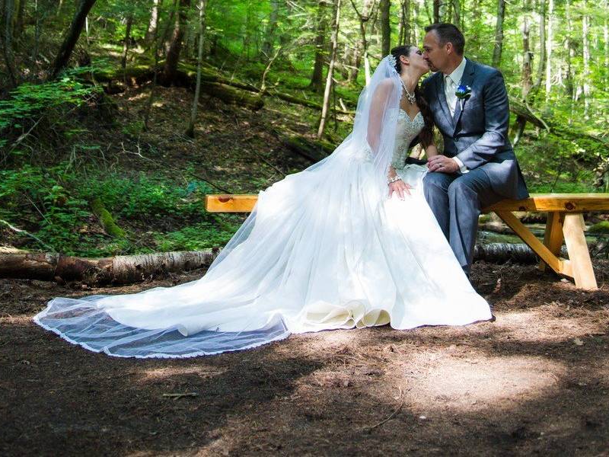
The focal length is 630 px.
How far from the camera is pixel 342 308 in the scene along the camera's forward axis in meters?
3.57

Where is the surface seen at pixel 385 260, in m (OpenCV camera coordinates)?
(0.49, 0.19, 3.78)

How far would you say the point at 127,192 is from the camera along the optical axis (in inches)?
297

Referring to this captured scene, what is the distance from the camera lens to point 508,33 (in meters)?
22.2

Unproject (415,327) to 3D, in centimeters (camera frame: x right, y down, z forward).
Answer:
(62, 55, 352)

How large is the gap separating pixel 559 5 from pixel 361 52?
25.6 feet

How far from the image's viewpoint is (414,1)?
19.2m

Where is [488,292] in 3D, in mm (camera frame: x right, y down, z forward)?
(1295, 453, 4438)

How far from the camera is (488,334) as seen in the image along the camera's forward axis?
3392 mm

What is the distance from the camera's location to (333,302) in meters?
3.60

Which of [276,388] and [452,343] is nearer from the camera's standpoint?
[276,388]

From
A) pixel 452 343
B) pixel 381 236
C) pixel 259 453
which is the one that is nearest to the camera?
pixel 259 453

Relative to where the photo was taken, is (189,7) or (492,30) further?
(492,30)

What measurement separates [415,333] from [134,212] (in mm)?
4614

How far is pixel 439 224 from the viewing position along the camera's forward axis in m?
4.10

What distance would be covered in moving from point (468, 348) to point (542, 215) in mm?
6834

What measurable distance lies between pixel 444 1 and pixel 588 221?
786 centimetres

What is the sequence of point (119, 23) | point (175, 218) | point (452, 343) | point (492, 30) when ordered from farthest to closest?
1. point (492, 30)
2. point (119, 23)
3. point (175, 218)
4. point (452, 343)

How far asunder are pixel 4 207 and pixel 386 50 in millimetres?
6593

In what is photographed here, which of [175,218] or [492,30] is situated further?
[492,30]

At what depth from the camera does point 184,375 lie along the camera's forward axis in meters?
2.77

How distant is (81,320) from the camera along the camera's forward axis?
3.62 meters

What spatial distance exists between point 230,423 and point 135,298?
1.86 meters
